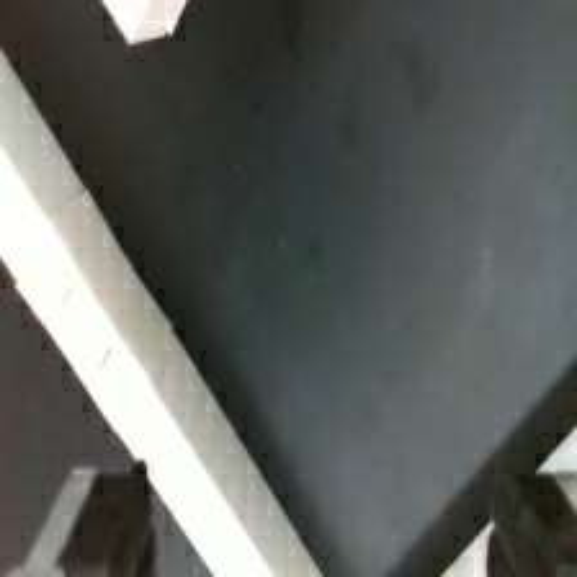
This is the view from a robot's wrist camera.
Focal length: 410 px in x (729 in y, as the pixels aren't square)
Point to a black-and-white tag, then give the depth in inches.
I don't see the black-and-white tag anywhere in the frame.
